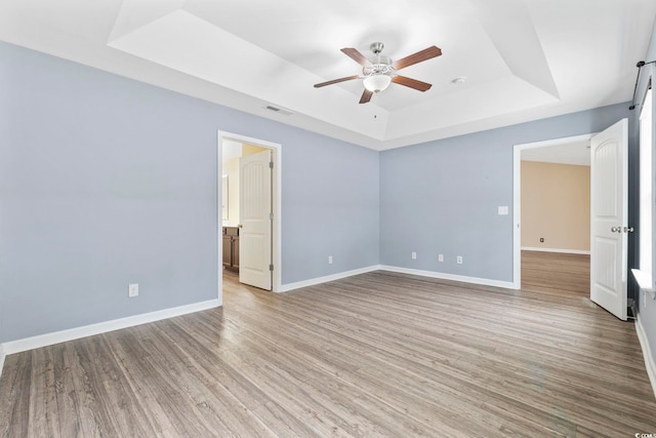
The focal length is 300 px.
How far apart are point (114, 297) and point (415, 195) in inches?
189

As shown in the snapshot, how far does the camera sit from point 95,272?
2.85m

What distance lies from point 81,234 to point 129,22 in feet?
6.12

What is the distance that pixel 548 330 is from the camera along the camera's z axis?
2.93m

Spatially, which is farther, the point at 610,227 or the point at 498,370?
the point at 610,227

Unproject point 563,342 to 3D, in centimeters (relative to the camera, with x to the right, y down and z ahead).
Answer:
(207, 108, 266)

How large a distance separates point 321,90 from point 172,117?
191cm

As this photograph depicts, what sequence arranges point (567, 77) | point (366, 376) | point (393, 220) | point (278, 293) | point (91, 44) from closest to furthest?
point (366, 376), point (91, 44), point (567, 77), point (278, 293), point (393, 220)

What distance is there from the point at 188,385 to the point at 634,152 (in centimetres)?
496

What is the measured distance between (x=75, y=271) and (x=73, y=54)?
191 cm

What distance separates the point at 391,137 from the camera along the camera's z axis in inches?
211

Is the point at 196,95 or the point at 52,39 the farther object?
the point at 196,95

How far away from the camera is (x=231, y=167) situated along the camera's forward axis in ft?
22.6

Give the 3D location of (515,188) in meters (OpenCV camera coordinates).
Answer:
(2.82, -0.46, 4.57)

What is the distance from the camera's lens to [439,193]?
5.41m

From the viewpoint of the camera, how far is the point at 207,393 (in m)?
1.91

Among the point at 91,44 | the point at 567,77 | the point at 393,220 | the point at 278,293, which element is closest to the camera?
the point at 91,44

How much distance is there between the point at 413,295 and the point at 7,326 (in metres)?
4.17

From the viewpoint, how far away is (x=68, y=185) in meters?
2.71

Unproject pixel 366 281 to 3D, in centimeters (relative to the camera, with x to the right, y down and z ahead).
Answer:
(65, 106, 514)

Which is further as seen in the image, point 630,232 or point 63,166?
point 630,232

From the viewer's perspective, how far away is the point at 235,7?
102 inches

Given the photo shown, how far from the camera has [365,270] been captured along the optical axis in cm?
593
